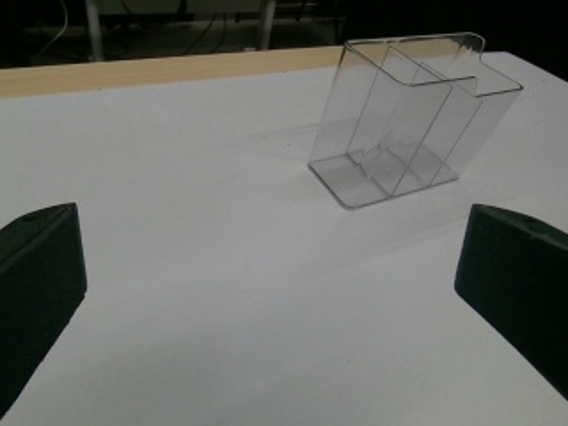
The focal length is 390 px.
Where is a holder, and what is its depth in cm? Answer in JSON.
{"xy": [418, 103], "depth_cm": 23.0}
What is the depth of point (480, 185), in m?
0.330
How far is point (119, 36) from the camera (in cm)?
184.5
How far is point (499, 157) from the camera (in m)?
0.365
